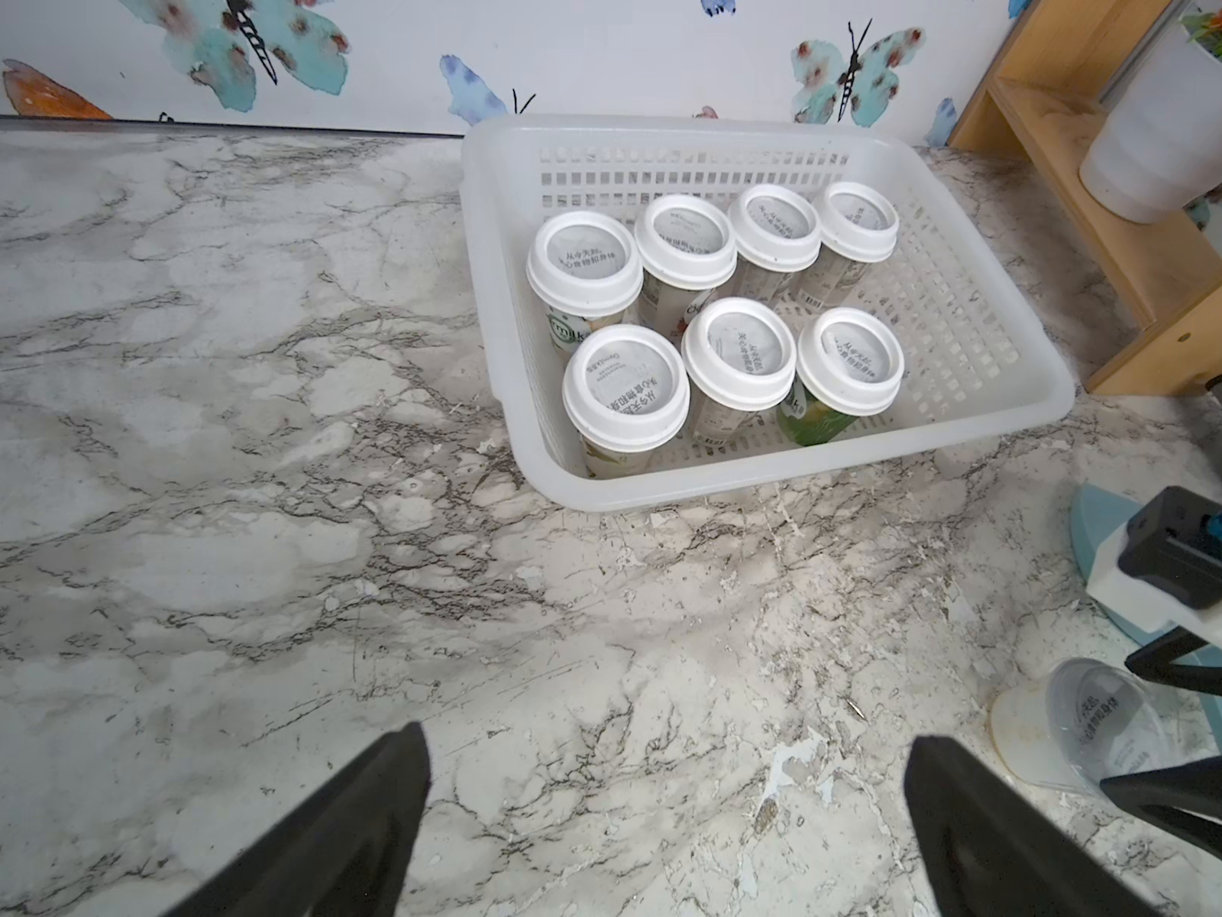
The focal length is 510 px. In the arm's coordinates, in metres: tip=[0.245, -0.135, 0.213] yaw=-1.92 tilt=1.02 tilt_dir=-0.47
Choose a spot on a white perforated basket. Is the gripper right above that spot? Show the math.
White perforated basket: at (801, 461)
Going straight down, the gripper lands at: (584, 785)
Offset right in the picture ≈ 0.088 m
Offset up in the picture ≈ 0.128 m
Picture right, in the arm's axes = (cos(yaw), sin(yaw)) = (cos(-1.92), sin(-1.92)) = (-0.342, -0.940)
Picture up, in the arm's axes = (-sin(yaw), cos(yaw)) = (0.940, -0.342)
Move = offset right * picture right + offset up * picture up = 0.088 * (-0.342, -0.940) + 0.128 * (0.940, -0.342) = (0.090, -0.126) m
New position = tip + move = (0.245, -0.135) + (0.090, -0.126) = (0.335, -0.261) m
Distance to move = sqrt(0.090^2 + (-0.126)^2) = 0.155 m
Lined up (within 0.02 m)? 0.155 >= 0.02, so no
